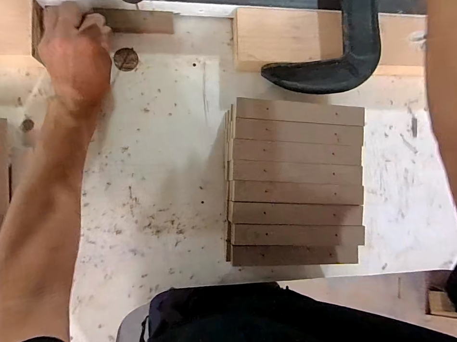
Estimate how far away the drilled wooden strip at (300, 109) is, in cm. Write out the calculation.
Edge pixels: (234, 107), (364, 117)
Actual span ≈ 16.9 cm
Span in pixels = √((364 - 234)² + (117 - 107)²) = 130 px
Focal length ≈ 270 px
Depth = focal length · actual span / span in pixels = 270 · 16.9 / 130 = 35.1 cm
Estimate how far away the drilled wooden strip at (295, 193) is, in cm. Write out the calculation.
Edge pixels: (229, 191), (363, 195)
Actual span ≈ 17.1 cm
Span in pixels = √((363 - 229)² + (195 - 191)²) = 134 px
Depth = focal length · actual span / span in pixels = 270 · 17.1 / 134 = 34.5 cm
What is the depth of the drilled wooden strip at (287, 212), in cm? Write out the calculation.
Edge pixels: (228, 212), (362, 216)
Actual span ≈ 17.2 cm
Span in pixels = √((362 - 228)² + (216 - 212)²) = 134 px
Depth = focal length · actual span / span in pixels = 270 · 17.2 / 134 = 34.7 cm
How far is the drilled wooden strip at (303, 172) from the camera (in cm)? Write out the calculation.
Edge pixels: (228, 170), (362, 175)
Actual span ≈ 17.1 cm
Span in pixels = √((362 - 228)² + (175 - 170)²) = 134 px
Depth = focal length · actual span / span in pixels = 270 · 17.1 / 134 = 34.5 cm
